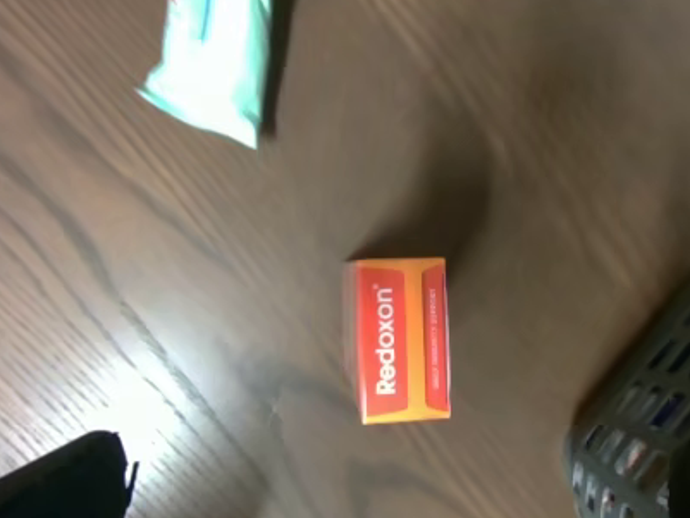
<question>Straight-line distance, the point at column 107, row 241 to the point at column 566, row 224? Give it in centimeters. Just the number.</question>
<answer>30.6</answer>
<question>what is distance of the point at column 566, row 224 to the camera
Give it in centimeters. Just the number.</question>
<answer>38.2</answer>
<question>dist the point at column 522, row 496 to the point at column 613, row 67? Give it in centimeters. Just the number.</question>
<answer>31.2</answer>
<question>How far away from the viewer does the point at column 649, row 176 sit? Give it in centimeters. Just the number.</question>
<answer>38.5</answer>
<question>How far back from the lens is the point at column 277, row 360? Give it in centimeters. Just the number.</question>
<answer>37.1</answer>
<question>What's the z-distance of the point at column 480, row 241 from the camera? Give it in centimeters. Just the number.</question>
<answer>37.9</answer>
